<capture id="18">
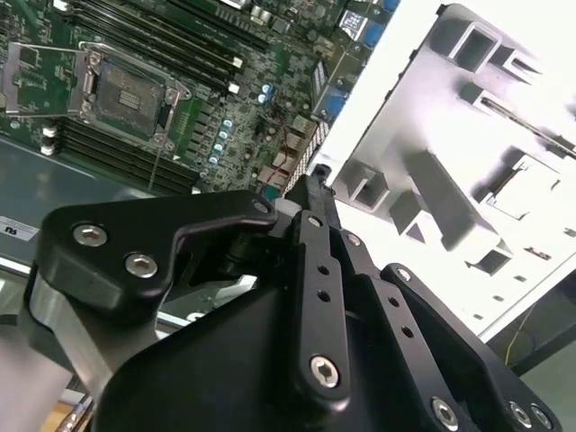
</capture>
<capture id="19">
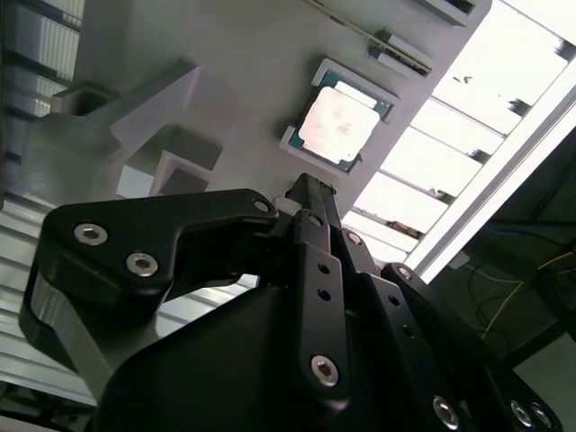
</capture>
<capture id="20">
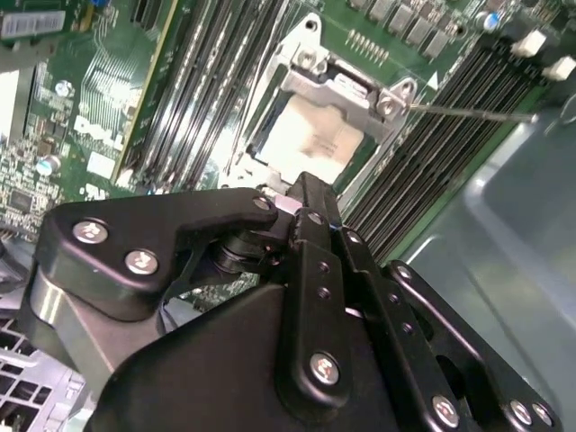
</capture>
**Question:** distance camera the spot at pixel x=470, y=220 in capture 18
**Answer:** 0.248 metres

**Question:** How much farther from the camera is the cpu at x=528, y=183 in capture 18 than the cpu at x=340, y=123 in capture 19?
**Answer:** 0.127 metres

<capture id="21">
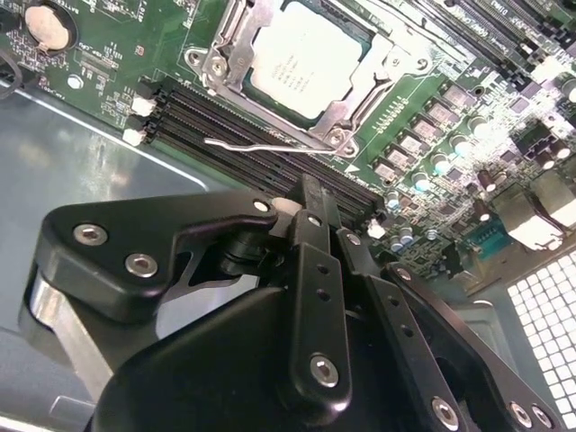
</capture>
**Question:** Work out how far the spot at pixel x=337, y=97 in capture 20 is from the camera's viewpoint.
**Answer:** 0.167 metres

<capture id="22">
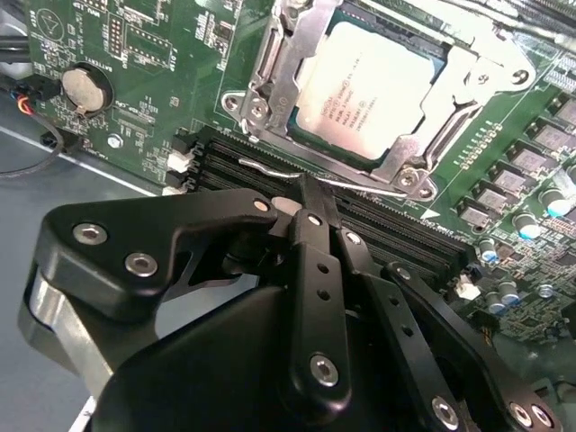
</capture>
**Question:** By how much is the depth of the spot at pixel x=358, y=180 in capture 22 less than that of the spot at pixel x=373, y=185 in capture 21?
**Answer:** 0.053 metres

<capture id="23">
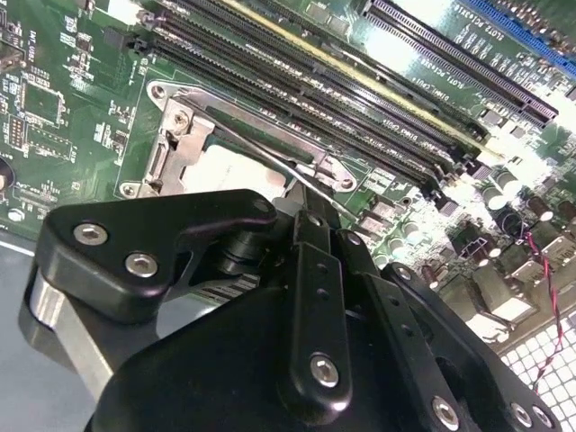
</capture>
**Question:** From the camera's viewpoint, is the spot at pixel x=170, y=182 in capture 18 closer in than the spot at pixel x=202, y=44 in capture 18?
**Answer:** Nope

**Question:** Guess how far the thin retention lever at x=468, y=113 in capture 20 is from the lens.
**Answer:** 0.183 metres

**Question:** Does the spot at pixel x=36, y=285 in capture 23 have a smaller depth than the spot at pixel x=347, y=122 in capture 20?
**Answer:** Yep

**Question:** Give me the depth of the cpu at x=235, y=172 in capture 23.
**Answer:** 0.166 metres

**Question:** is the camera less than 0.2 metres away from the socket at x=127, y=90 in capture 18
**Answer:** Nope

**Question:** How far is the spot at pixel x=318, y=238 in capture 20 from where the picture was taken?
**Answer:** 0.112 metres

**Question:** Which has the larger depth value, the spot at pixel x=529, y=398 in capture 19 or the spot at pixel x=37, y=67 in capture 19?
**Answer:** The spot at pixel x=37, y=67 in capture 19

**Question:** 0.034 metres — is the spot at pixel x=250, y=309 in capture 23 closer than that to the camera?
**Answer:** Nope

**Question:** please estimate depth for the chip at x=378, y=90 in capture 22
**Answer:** 0.131 metres

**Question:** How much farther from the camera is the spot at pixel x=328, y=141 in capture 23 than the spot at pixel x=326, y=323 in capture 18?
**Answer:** 0.087 metres

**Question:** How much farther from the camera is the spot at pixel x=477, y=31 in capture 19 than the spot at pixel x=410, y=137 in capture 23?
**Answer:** 0.061 metres

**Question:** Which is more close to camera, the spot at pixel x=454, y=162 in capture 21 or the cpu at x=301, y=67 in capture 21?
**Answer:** The cpu at x=301, y=67 in capture 21

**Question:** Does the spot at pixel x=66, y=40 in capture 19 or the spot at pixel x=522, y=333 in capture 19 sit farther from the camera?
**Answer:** The spot at pixel x=522, y=333 in capture 19

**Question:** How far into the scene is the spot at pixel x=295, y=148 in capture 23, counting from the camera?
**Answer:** 0.163 metres

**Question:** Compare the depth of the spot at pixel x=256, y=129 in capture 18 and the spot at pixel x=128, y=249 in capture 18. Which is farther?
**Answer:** The spot at pixel x=256, y=129 in capture 18

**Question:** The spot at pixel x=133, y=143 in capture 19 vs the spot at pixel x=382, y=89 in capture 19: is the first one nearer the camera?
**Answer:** Yep

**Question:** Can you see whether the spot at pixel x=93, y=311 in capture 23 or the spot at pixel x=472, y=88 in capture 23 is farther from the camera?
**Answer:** The spot at pixel x=472, y=88 in capture 23

